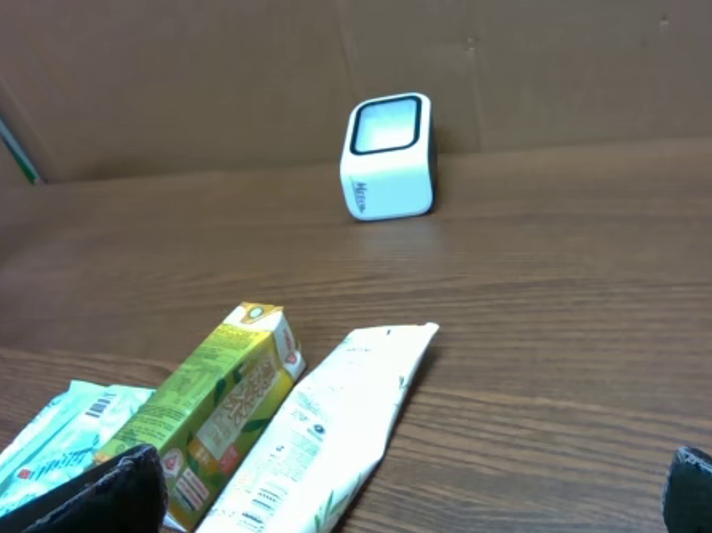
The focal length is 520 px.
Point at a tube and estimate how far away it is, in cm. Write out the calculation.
Location: (315, 455)
Opposite edges: (270, 425), (359, 486)
Size in pixels = √((359 − 270)² + (486 − 425)²) = 108 px
Real size ≈ 5.8 cm
Distance = focal length × real size / size in pixels = 520 × 5.8 / 108 = 27.9 cm
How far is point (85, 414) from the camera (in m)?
0.341
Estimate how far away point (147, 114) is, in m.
0.770
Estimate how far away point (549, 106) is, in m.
0.582
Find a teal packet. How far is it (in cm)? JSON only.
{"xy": [45, 457], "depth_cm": 31.8}
